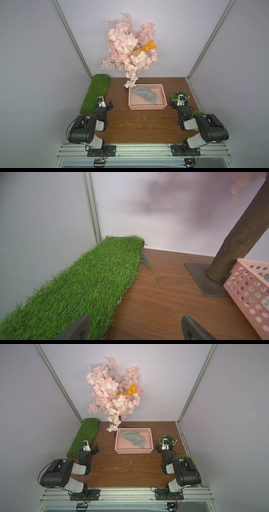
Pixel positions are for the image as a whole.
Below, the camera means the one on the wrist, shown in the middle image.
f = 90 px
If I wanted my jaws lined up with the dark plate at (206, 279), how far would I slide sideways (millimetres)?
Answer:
Right 234 millimetres.
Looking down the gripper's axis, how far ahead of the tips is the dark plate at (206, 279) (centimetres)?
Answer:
17.9 centimetres.
